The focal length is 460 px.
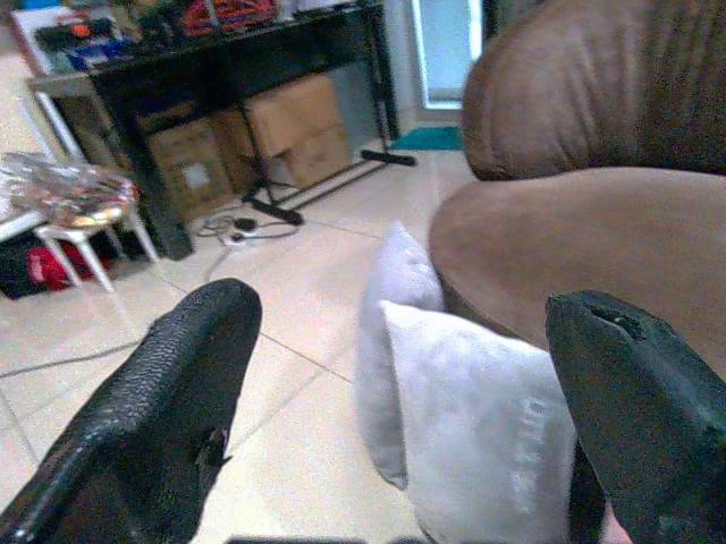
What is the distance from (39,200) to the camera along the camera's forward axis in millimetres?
1485

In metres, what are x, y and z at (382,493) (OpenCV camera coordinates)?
(0.028, 0.378, 0.782)

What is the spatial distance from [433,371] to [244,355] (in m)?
0.445

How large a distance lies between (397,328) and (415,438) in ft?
0.461

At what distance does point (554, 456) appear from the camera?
451 millimetres

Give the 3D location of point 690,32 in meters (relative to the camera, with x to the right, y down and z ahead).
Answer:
(0.519, -0.382, 0.738)

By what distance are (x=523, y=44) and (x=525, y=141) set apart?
0.557ft

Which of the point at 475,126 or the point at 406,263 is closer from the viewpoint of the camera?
the point at 406,263

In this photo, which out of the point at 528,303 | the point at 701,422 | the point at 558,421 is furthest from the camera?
the point at 528,303

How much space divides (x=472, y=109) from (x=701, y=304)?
1.746 feet

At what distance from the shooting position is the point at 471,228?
731 millimetres

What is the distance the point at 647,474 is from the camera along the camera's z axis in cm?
7.1

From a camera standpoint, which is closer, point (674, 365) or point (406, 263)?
point (674, 365)

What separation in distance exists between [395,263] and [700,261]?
388 mm

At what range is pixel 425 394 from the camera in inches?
20.93

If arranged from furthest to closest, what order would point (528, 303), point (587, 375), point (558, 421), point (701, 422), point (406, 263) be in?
point (406, 263) > point (528, 303) > point (558, 421) > point (587, 375) > point (701, 422)

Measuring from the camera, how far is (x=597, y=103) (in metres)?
0.832

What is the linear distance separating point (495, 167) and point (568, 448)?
57.8cm

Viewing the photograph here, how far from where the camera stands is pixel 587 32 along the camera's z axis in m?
0.814

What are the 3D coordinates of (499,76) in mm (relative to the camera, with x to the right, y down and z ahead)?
(242, -353, 836)

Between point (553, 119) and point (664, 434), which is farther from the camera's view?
point (553, 119)

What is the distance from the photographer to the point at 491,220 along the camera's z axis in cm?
72.3

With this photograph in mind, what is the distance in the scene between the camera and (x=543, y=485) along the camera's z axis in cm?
46.9
